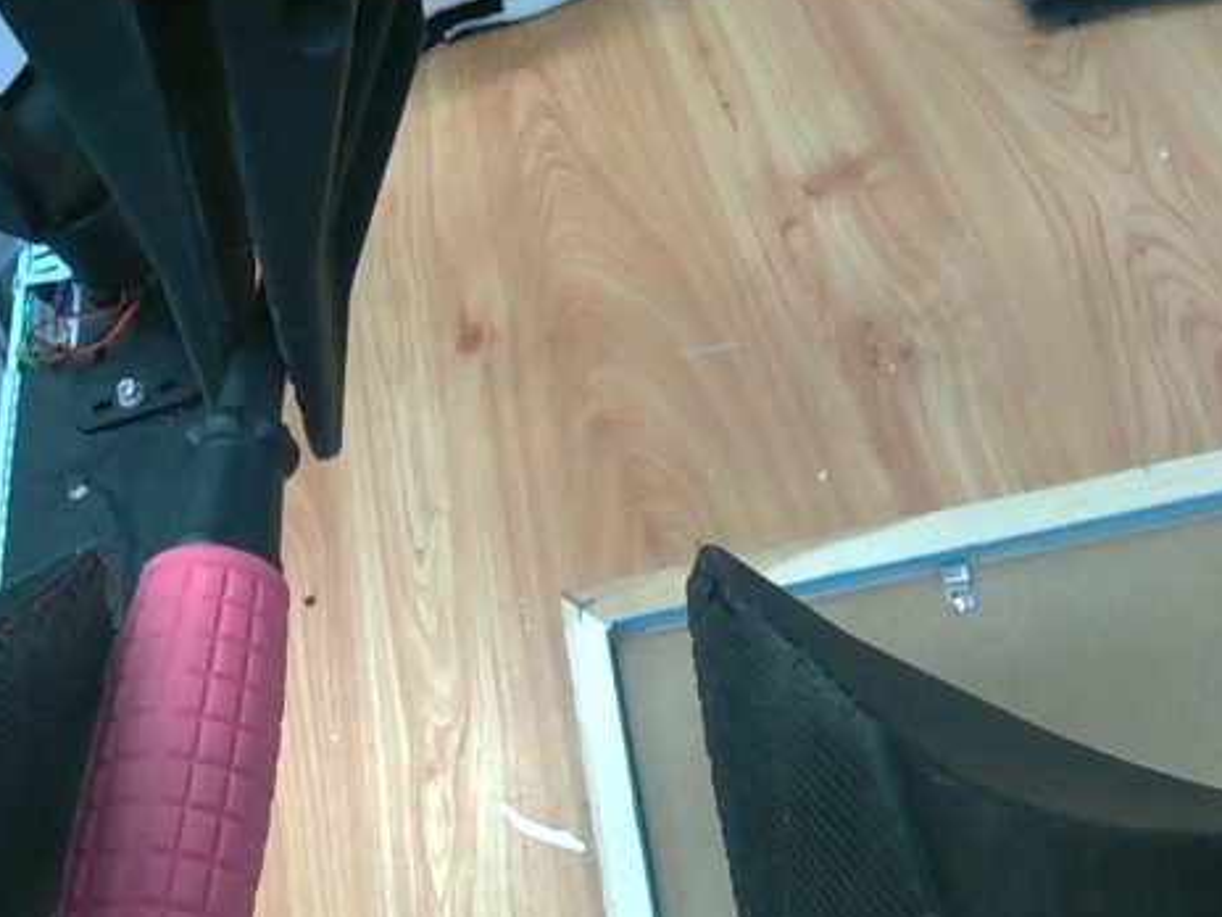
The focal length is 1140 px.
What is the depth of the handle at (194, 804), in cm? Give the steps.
Real size ~ 2.2 cm
Endpoints: (85, 785), (266, 818)
Size in pixels = sqrt((266 - 85)**2 + (818 - 785)**2) = 184 px
Depth = focal length * real size / size in pixels = 1140 * 2.2 / 184 = 13.6 cm
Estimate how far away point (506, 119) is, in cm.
55.5
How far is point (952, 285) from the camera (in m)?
0.432
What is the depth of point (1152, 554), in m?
0.353
